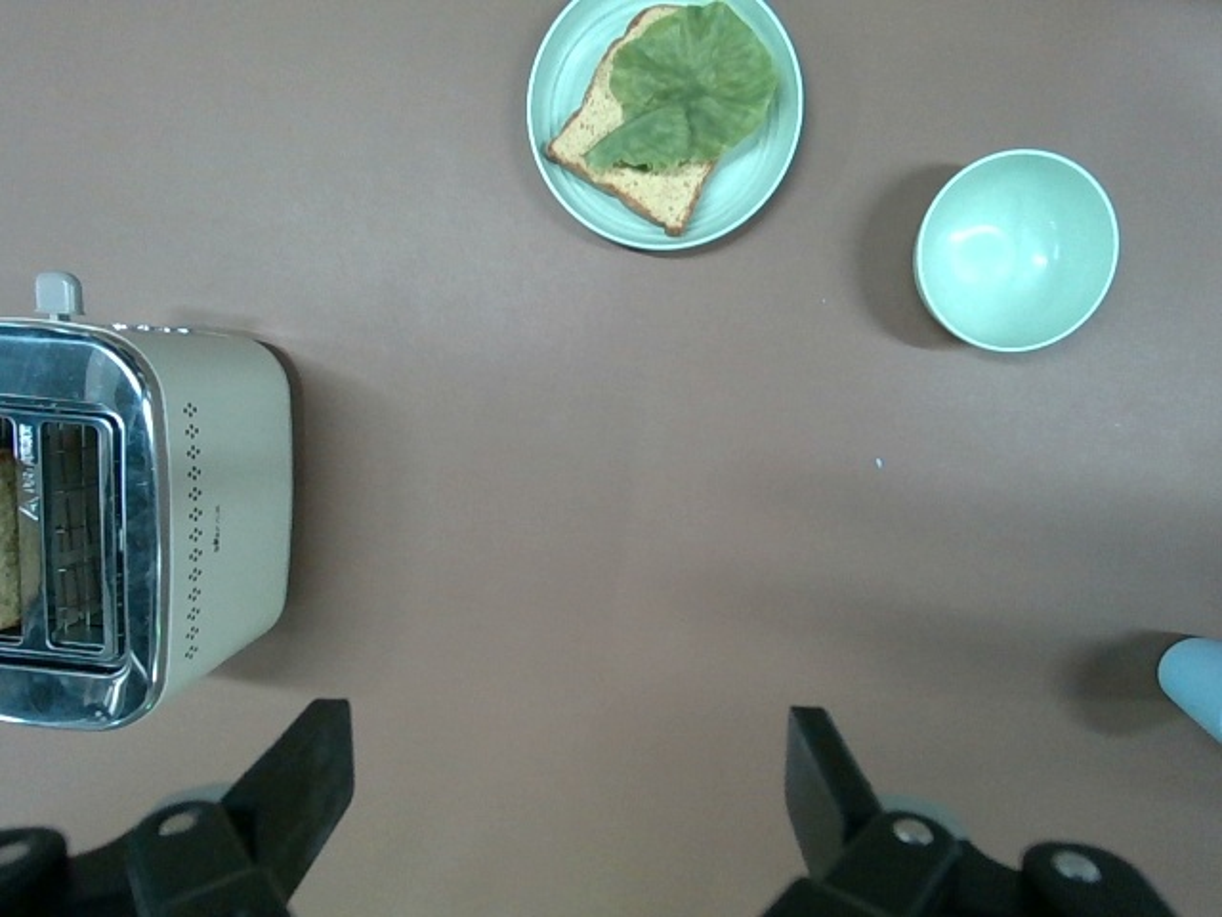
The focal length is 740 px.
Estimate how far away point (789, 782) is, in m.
0.147
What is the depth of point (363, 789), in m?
0.643
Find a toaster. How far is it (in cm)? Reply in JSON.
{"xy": [146, 438], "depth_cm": 42.6}
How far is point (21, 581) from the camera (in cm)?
44.9
